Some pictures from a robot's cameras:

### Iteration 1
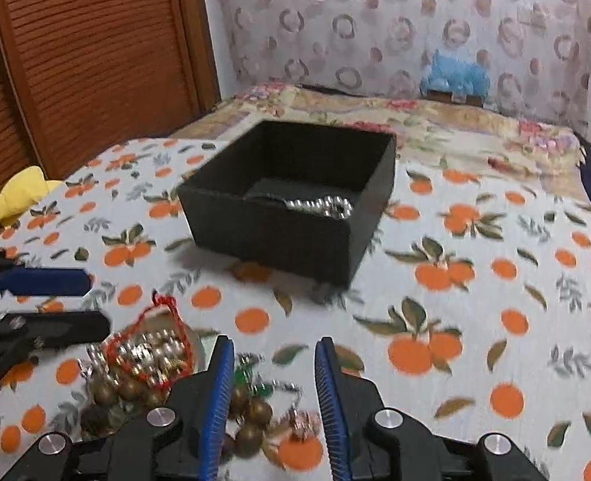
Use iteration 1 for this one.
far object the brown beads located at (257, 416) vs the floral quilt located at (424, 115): The floral quilt
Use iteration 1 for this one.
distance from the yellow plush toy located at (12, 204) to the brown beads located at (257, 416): 68 cm

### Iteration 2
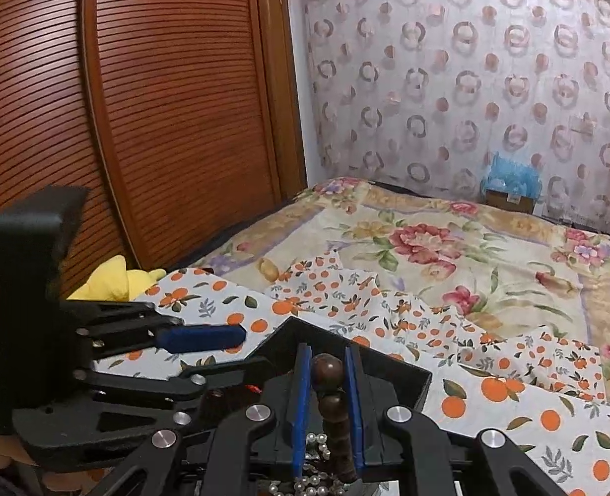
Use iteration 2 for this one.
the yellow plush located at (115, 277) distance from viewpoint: 61 cm
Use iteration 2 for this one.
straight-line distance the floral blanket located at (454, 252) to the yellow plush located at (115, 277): 97 cm
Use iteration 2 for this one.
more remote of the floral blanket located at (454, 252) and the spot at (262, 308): The floral blanket located at (454, 252)
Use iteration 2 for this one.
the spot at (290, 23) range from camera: 179 cm
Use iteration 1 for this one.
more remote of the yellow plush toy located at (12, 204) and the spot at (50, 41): The spot at (50, 41)
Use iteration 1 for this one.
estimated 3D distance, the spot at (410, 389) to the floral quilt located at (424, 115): 124 cm
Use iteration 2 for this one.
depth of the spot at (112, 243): 83 cm
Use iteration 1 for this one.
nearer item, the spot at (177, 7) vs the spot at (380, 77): The spot at (177, 7)
